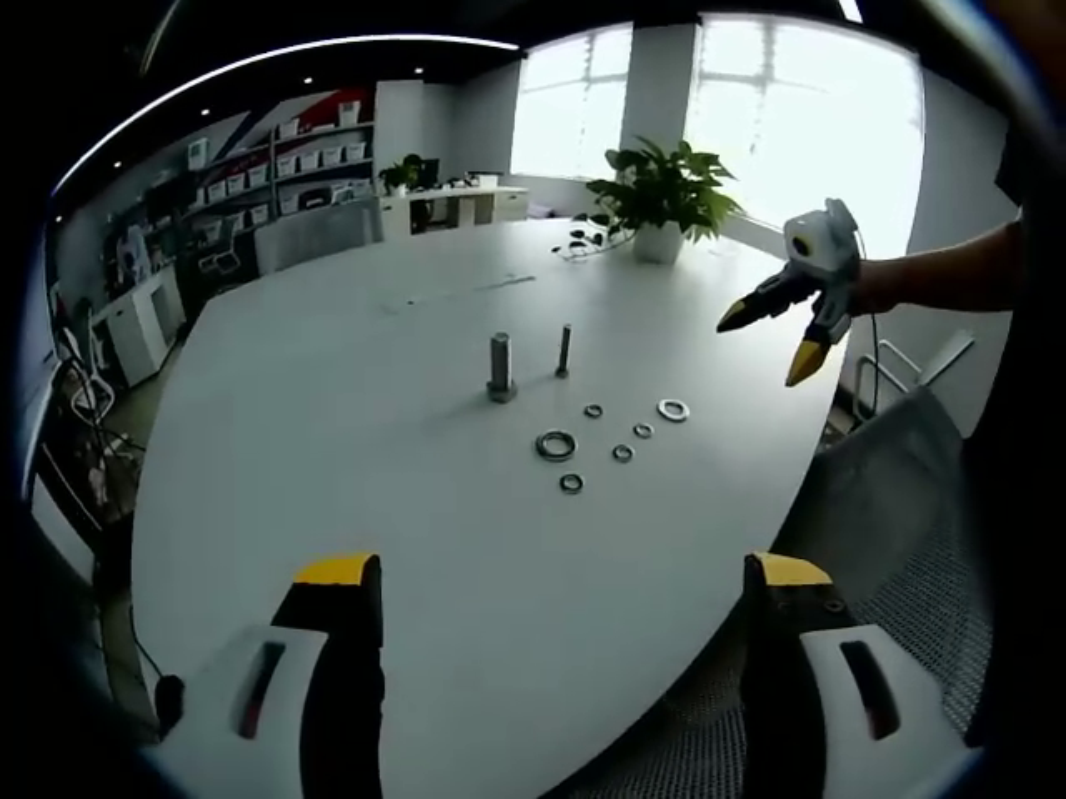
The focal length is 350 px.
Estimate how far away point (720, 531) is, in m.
0.240
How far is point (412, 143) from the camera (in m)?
3.553
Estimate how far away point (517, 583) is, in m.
0.202
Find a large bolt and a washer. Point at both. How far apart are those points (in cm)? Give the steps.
Large bolt: pixel (502, 387), depth: about 34.0 cm
Washer: pixel (545, 436), depth: about 31.0 cm
Offset across the image: about 6.3 cm
Depth offset = 34.0 - 31.0 = 3.0 cm
Distance = sqrt(offset across the image^2 + depth offset^2) = sqrt(6.3^2 + 3.0^2) = 7.0 cm
